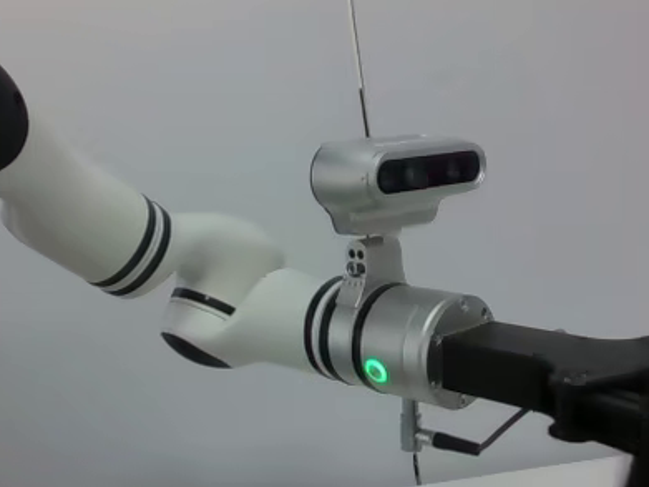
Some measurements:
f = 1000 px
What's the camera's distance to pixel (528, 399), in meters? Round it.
0.45m

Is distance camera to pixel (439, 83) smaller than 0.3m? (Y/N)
N

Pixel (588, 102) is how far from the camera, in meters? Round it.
0.80m

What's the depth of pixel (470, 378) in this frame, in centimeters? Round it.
47cm

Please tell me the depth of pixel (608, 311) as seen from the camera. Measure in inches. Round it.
32in

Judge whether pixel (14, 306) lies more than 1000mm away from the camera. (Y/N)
N

